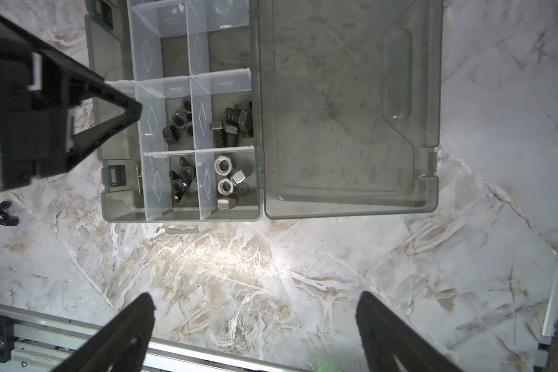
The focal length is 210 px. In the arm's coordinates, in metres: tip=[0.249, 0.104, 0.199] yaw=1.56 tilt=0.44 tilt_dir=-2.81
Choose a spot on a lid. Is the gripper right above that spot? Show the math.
Lid: at (350, 66)
Spot straight below the gripper: (276, 217)
Offset right in the picture ≈ 0.089 m
Offset up in the picture ≈ 0.175 m
Picture right, in the arm's axes = (cos(yaw), sin(yaw)) = (cos(1.56), sin(1.56)) = (0.011, 1.000)
Picture up, in the arm's axes = (-sin(yaw), cos(yaw)) = (-1.000, 0.011)
Move = offset right * picture right + offset up * picture up = 0.089 * (0.011, 1.000) + 0.175 * (-1.000, 0.011) = (-0.174, 0.091) m
Goal = tip + move = (0.249, 0.104) + (-0.174, 0.091) = (0.075, 0.195) m
Length of the move = sqrt((-0.174)^2 + 0.091^2) = 0.196 m
Lined up (within 0.02 m)? 0.196 >= 0.02, so no
